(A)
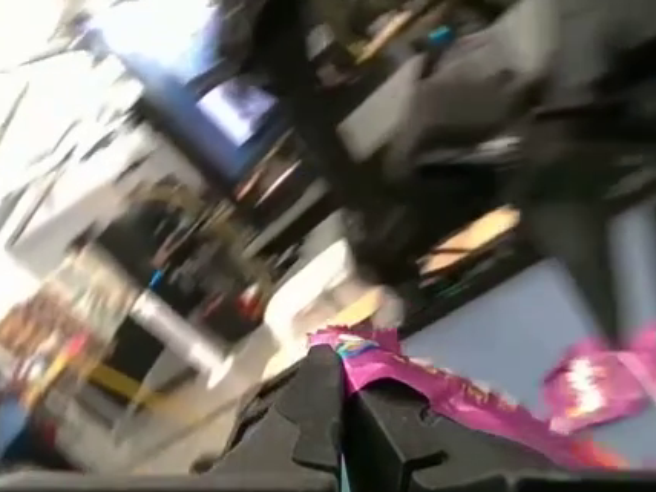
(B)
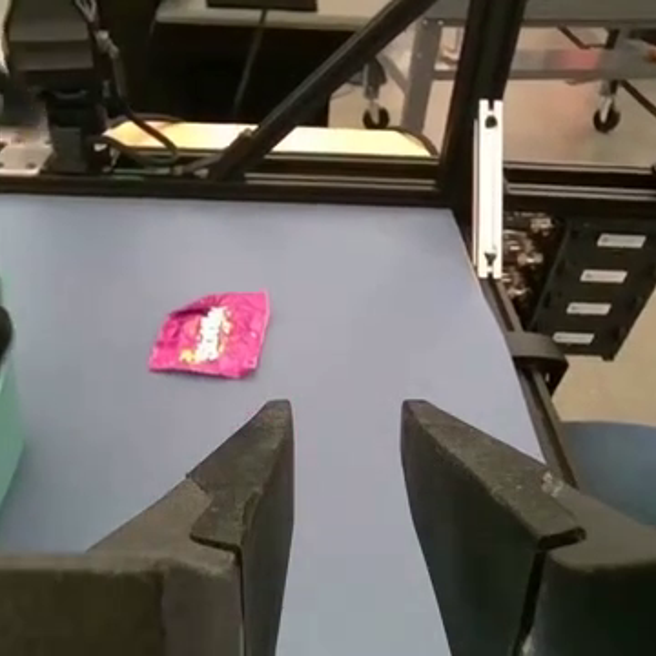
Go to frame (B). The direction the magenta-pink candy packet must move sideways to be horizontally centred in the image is right.
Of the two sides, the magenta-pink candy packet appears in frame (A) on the right.
